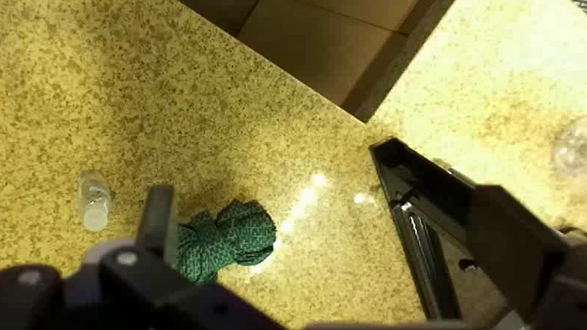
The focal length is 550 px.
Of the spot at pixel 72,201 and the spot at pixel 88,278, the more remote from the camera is the spot at pixel 72,201.
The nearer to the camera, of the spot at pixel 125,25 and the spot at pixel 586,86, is the spot at pixel 125,25.
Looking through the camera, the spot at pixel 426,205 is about 0.628 m away.
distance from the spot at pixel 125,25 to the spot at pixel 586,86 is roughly 0.643 m
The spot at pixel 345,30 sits 0.941 m from the camera.
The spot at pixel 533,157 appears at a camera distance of 0.841 m.
